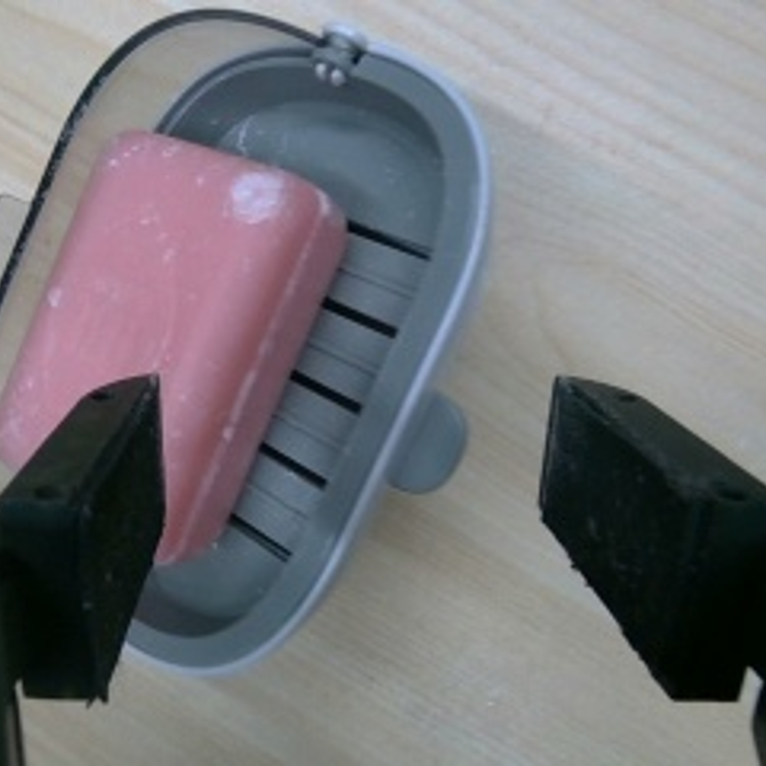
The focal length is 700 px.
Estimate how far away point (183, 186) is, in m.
0.143
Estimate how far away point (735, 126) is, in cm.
17.4
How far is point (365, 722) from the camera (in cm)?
19.1
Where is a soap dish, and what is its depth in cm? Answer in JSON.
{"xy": [323, 103], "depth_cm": 15.8}
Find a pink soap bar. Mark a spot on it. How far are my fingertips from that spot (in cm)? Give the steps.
Where the fingertips would meet: at (350, 423), depth ~ 11.2 cm
Pink soap bar: at (199, 256), depth ~ 14.1 cm
Ahead = object depth - fingertip depth = 14.1 - 11.2 = 2.9 cm
Right of the fingertips ~ -2.8 cm
Down from the fingertips ~ -3.2 cm
Distance = sqrt(ahead**2 + right**2 + down**2) = sqrt(2.9**2 + (-2.8)**2 + (-3.2)**2) = 5.1 cm
